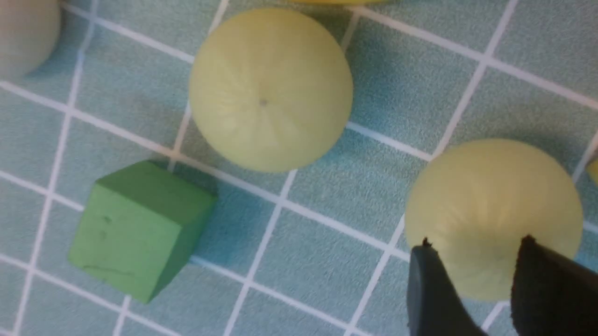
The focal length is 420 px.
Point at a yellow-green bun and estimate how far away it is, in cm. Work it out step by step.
Pixel: (271, 87)
Edges: (189, 90), (352, 90)
Size in pixels = 352 - 189 = 163 px
Actual size ≈ 5.3 cm
Depth = focal length · actual size / size in pixels = 420 · 5.3 / 163 = 13.7 cm
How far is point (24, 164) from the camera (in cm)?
18.9
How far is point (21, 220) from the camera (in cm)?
19.6
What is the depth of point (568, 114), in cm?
15.1
